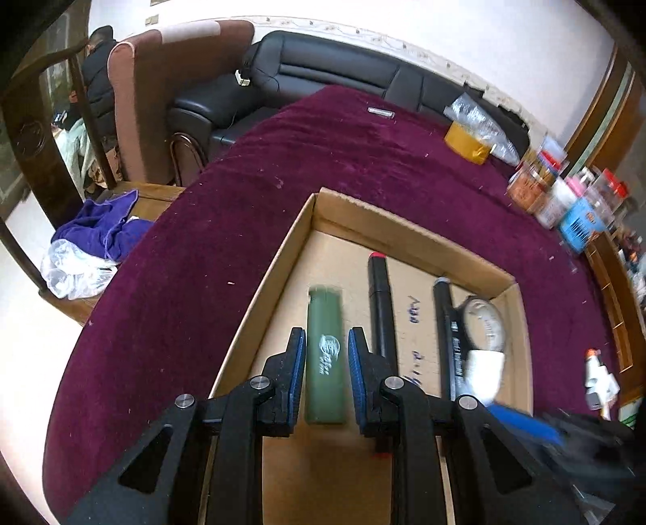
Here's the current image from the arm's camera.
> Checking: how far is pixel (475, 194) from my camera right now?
33.0 cm
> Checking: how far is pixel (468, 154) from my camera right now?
41.4 cm
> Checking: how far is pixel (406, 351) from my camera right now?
16.0 cm
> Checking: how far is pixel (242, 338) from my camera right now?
11.5 cm
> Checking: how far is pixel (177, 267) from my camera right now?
15.1 cm
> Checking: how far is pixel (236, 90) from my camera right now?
93.1 cm
